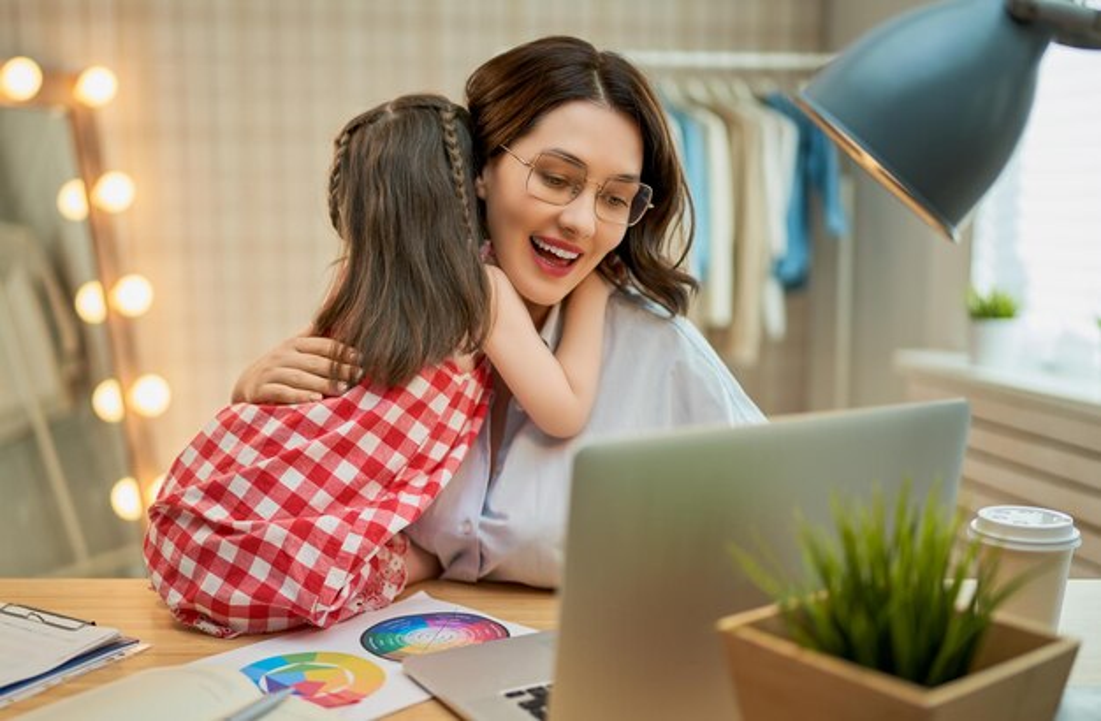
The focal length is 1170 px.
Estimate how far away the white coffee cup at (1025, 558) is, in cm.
105.8
